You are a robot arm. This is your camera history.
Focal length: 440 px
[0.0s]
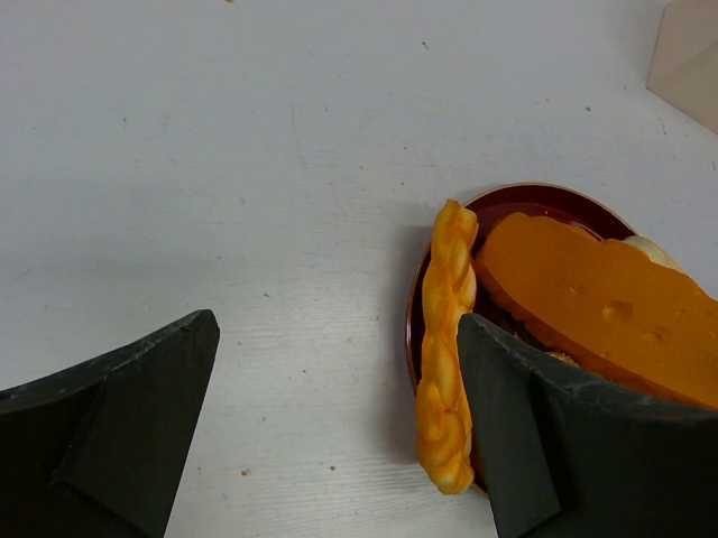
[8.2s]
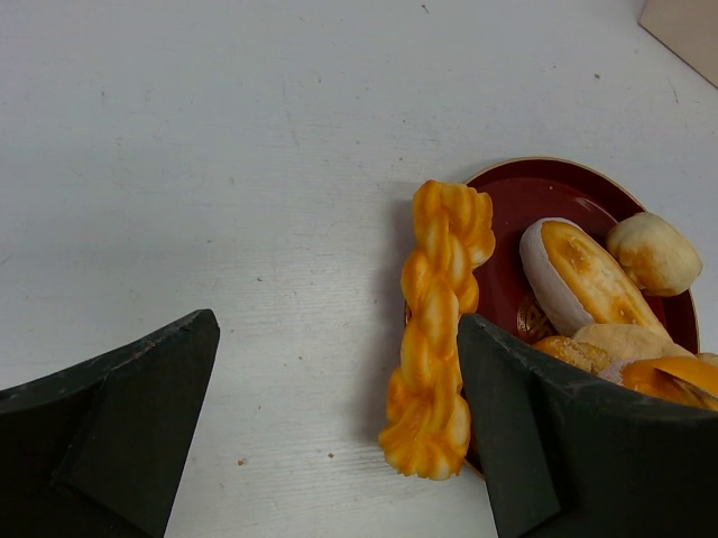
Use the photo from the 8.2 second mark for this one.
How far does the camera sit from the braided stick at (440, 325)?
12.3 in.
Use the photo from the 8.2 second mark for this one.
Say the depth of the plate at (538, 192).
16.6 in.
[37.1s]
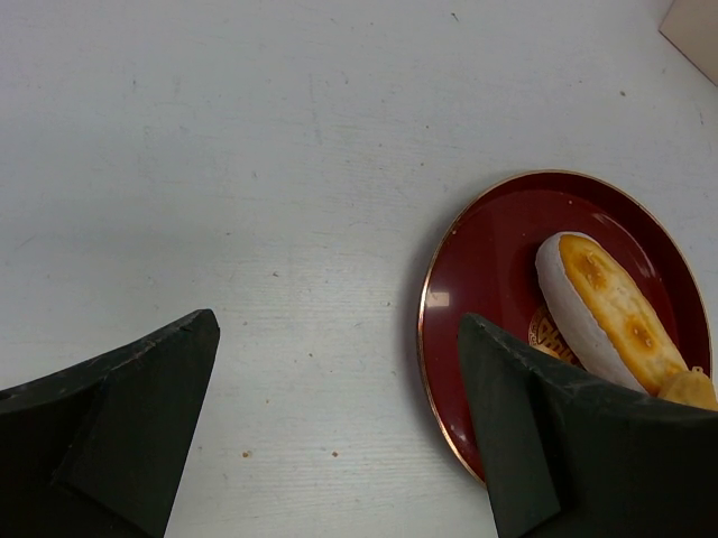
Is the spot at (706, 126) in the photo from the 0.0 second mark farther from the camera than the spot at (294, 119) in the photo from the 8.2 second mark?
Yes.
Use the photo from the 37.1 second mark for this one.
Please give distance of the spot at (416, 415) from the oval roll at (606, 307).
7.1 in.
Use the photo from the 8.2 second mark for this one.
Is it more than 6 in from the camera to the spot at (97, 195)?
Yes.
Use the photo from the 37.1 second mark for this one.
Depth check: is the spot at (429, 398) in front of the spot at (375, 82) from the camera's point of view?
Yes.
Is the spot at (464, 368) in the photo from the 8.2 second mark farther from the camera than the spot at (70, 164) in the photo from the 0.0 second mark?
No.
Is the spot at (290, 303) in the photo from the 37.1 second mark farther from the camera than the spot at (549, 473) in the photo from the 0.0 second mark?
Yes.
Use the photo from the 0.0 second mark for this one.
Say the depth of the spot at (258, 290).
13.9 in.
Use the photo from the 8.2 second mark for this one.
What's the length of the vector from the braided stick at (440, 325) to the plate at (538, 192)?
7.8 in.
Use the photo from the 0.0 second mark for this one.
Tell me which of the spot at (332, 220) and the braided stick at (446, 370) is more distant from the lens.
The spot at (332, 220).
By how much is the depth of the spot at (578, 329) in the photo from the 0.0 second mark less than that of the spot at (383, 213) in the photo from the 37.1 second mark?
2.2 in.
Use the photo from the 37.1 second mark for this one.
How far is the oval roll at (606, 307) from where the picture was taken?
14.2 in.
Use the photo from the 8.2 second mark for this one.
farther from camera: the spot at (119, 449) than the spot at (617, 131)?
No.
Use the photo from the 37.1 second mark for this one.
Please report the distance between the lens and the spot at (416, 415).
13.9 in.
